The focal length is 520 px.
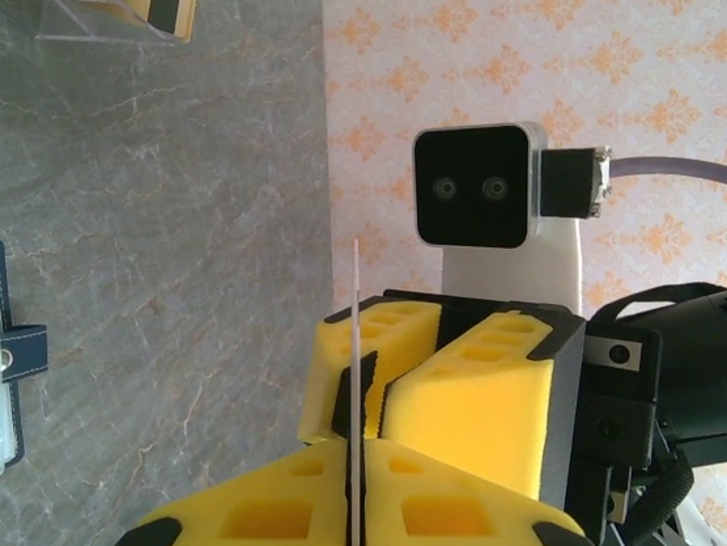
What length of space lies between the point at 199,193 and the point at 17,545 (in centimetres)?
24.2

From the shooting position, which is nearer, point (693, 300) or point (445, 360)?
point (445, 360)

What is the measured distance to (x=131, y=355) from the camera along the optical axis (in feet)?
1.025

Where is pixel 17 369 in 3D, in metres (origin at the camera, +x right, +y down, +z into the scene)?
(-0.151, 0.042, 0.218)

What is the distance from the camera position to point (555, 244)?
6.90 inches

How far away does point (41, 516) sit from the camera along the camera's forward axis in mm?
251

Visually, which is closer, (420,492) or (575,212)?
(420,492)

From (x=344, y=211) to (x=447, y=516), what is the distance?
2.159 ft

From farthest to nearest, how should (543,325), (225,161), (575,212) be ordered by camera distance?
(225,161), (575,212), (543,325)

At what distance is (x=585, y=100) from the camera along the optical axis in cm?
62.3

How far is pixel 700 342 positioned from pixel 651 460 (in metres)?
0.058

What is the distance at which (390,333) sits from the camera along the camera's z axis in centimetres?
14.0

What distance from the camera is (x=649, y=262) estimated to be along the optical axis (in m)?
0.616

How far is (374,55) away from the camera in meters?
0.685

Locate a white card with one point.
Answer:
(355, 301)

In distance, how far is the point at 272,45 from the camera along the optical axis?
1.641 ft

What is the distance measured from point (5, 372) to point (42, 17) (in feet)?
0.566

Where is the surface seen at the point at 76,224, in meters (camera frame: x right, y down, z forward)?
(-0.155, -0.026, 0.271)
